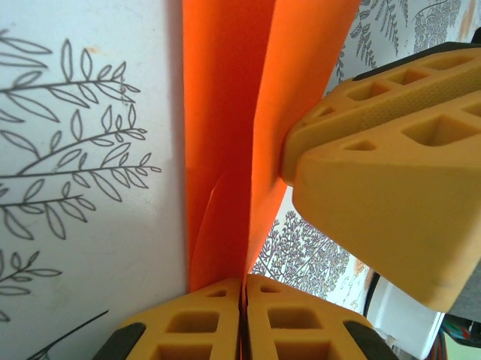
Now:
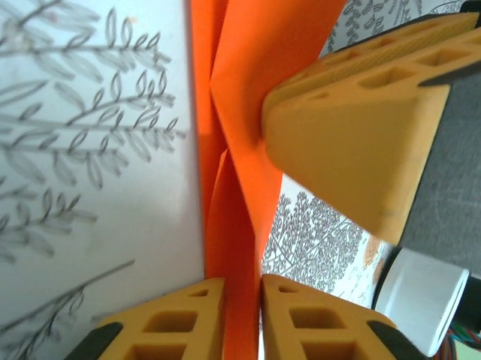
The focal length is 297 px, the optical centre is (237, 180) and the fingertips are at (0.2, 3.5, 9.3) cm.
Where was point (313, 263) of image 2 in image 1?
[303, 280]
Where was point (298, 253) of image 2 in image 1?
[288, 273]
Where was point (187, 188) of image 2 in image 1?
[165, 225]
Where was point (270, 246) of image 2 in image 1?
[258, 270]
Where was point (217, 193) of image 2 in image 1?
[205, 227]
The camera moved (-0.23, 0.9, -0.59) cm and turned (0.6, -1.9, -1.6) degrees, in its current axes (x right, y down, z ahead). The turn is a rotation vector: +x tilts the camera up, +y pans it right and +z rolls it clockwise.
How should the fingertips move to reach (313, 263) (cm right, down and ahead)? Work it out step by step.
In image 1: (303, 280)
Lens distortion: small
Without the rotation = (303, 280) rotated by (-0.6, 1.9, 1.6) degrees = (311, 286)
Disparity in y = 286 - 263 = 23 px
Pixels from centre = 286 - 180 = 106 px
Depth = (focal length * move down - pixels from centre * move ahead) / disparity = (297 * 0.9 - 106 * (-0.59)) / 23 = (267.3 - (-62.54)) / 23 = 329.84 / 23 = 14.3 cm
Right of the camera = (x - centre x) * depth / focal length = (313 - 237) * 14.3 / 297 = 3.7 cm
Down from the camera = (y - centre y) * depth / focal length = (263 - 180) * 14.3 / 297 = 4.0 cm
Offset = (right, down, depth) - fingertips = (3.7, 4.0, 14.3) - (0.2, 3.5, 9.3) = (3.5, 0.5, 5.0) cm
Between the fingers? no
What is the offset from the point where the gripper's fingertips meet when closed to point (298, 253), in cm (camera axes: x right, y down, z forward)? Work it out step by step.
In image 1: (288, 273)
Lens distortion: small
Without the rotation = (288, 273) rotated by (-0.6, 1.9, 1.6) degrees = (296, 279)
Disparity in y = 279 - 253 = 26 px
Pixels from centre = 279 - 180 = 99 px
Depth = (focal length * move down - pixels from centre * move ahead) / disparity = (297 * 0.9 - 99 * (-0.59)) / 26 = (267.3 - (-58.41)) / 26 = 325.71 / 26 = 12.5 cm
Right of the camera = (x - centre x) * depth / focal length = (298 - 237) * 12.5 / 297 = 2.6 cm
Down from the camera = (y - centre y) * depth / focal length = (253 - 180) * 12.5 / 297 = 3.1 cm
Offset = (right, down, depth) - fingertips = (2.6, 3.1, 12.5) - (0.2, 3.5, 9.3) = (2.4, -0.4, 3.2) cm
Between the fingers? no
